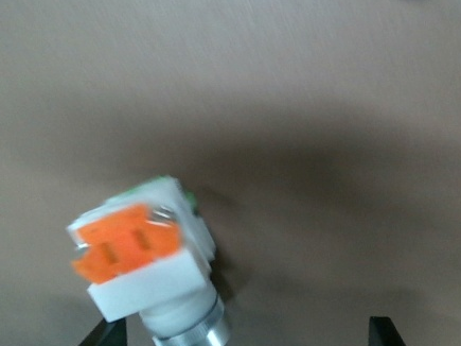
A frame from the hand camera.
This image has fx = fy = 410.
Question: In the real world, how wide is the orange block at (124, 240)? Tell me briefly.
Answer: 19 mm

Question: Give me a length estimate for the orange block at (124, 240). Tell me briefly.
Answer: It's 34 mm long.

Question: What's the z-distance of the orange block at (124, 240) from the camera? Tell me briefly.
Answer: The depth is 126 mm.

